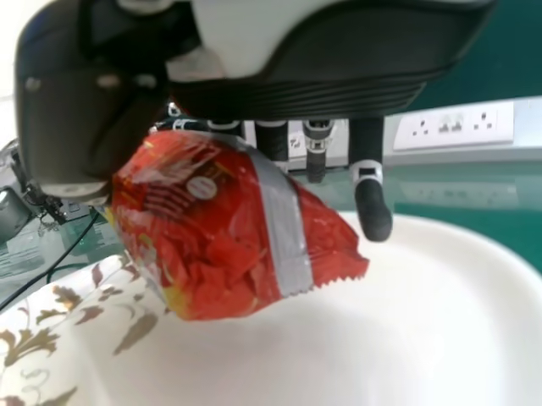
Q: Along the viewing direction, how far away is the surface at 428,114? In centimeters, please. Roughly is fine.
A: 56
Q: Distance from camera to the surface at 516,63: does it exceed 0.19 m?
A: Yep
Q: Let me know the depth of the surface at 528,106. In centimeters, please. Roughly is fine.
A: 42
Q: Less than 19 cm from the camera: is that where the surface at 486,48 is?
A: Nope
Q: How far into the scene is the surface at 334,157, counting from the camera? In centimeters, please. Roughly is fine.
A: 68
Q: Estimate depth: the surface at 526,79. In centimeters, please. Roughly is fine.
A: 42
